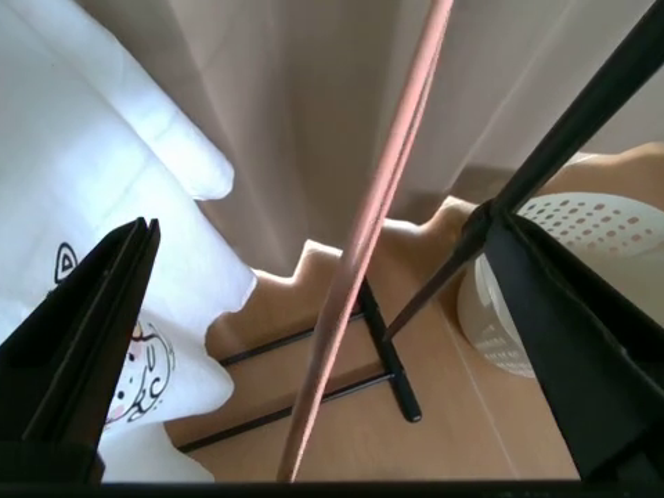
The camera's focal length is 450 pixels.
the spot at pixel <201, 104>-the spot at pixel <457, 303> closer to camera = spot at pixel <201, 104>
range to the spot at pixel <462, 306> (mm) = 1107
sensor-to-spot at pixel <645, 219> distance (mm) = 960
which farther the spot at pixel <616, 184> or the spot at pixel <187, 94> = spot at pixel <616, 184>
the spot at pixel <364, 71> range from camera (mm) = 529
